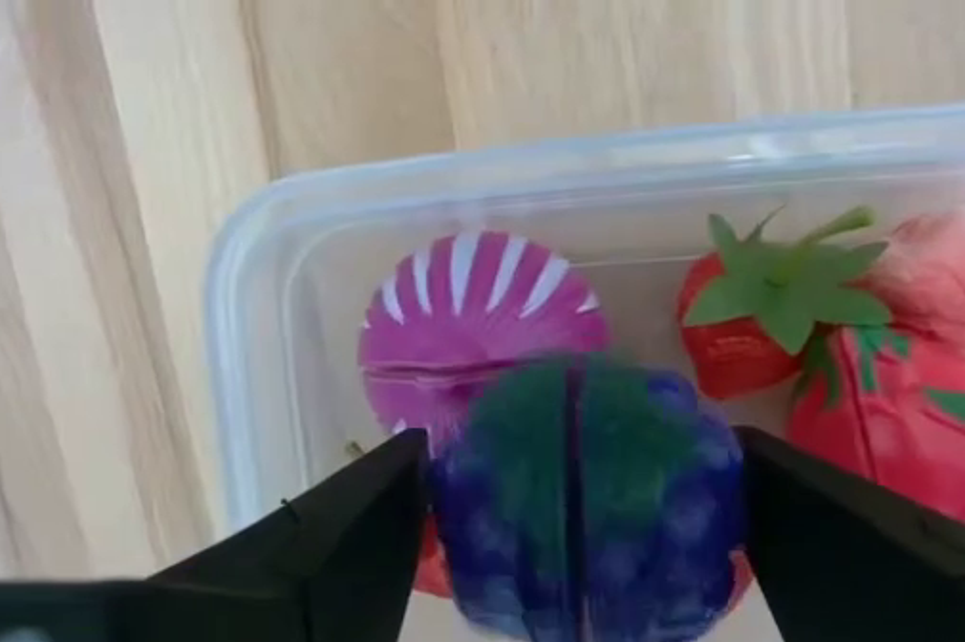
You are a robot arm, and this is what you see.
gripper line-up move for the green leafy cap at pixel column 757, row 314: 3.6 cm to the right, 2.0 cm up.
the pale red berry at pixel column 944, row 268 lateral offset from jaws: 7.0 cm to the right.
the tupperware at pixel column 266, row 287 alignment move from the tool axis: 7.9 cm to the left, 1.1 cm up.
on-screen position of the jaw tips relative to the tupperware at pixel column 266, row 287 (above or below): Below.
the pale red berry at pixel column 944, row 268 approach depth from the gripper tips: 1.7 cm.
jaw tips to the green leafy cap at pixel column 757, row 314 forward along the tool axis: 1.9 cm.
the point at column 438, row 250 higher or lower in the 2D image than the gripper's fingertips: Higher.
